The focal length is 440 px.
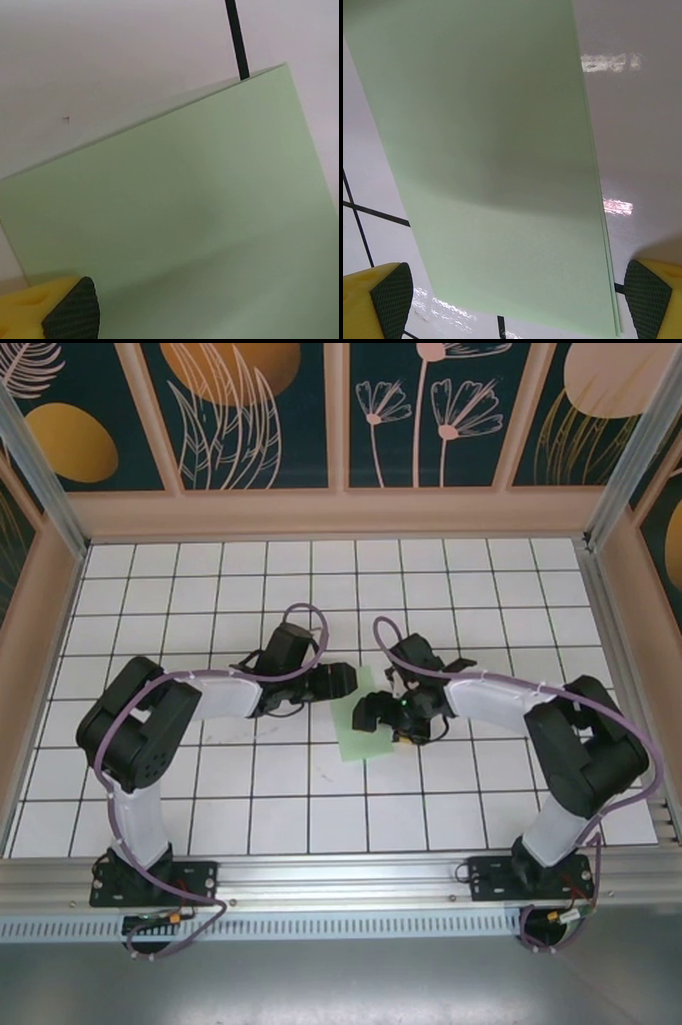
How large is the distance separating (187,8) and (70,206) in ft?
0.202

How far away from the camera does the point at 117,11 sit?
0.355 ft

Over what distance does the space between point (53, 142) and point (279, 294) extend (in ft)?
0.265

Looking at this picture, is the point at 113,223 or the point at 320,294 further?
the point at 320,294

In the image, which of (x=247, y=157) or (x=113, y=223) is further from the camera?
(x=247, y=157)

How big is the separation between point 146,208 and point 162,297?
0.076ft

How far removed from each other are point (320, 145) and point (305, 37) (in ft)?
0.122

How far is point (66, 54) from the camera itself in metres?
0.102

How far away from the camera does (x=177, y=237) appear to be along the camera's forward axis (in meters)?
0.115

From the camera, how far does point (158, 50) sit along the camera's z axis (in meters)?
0.114

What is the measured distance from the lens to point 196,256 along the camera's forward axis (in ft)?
0.387

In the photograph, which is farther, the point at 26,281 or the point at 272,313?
the point at 272,313

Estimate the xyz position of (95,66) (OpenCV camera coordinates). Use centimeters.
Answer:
(-1.8, -2.5, 10.5)

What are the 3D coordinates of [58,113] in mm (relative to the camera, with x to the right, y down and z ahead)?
(-25, -13, 101)

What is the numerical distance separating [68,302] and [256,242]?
6.3cm

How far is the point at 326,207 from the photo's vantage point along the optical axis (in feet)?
0.473

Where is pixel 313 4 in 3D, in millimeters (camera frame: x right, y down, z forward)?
(50, -57, 143)

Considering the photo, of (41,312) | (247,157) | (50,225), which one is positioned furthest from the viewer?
(247,157)

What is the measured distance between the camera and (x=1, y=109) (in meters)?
0.095

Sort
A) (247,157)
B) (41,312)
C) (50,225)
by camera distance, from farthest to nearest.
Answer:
(247,157), (50,225), (41,312)

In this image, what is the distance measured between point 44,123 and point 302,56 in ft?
0.287

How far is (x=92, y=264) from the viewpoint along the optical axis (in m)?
0.104

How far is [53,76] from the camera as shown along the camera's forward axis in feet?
0.329
